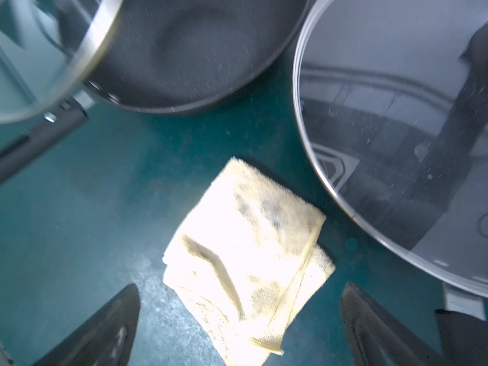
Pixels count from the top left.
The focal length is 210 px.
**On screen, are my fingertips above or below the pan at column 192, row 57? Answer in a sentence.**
In the picture, the fingertips are below the pan at column 192, row 57.

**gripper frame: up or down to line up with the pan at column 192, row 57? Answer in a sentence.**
In the end effector's frame, pointing straight at the pan at column 192, row 57 requires the gripper to move up.

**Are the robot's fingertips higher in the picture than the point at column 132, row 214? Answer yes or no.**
No.

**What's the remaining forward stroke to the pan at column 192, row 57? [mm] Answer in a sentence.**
The gripper's remaining advance to be level with the pan at column 192, row 57 is 281 millimetres.

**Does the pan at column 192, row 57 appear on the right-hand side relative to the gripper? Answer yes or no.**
No

